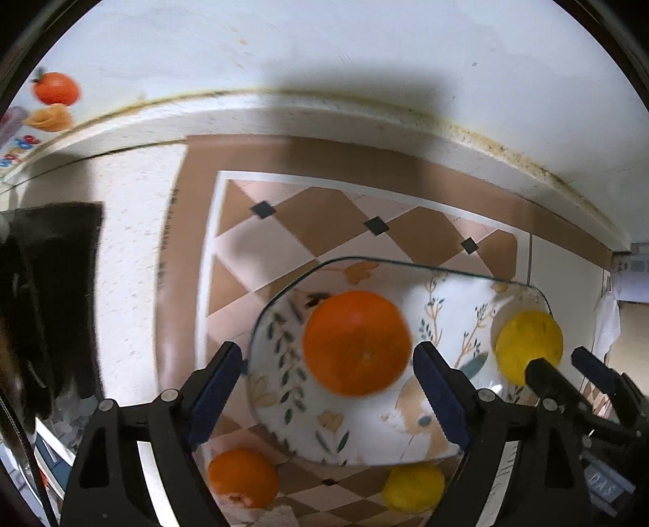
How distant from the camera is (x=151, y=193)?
16.7 centimetres

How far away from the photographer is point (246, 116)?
5.57 inches

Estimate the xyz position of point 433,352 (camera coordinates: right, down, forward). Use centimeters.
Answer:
(4.7, 3.4, 9.9)

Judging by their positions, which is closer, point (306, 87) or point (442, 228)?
point (306, 87)

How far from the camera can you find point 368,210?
17.7 centimetres

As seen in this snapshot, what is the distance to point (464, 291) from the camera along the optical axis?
0.164 metres

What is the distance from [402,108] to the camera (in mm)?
132

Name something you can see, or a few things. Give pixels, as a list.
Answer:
- wall (345, 45)

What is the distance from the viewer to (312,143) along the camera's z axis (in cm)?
17.2

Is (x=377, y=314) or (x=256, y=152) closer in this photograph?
(x=377, y=314)

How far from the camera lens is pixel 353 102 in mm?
132

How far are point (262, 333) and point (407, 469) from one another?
0.585 ft

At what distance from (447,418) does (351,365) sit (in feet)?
0.192

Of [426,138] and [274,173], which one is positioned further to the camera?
[274,173]

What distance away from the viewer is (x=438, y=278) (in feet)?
0.514

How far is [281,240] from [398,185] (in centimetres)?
9.7

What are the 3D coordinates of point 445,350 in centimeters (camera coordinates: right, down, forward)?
(9.4, 6.0, 17.5)

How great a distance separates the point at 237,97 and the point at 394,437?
282mm
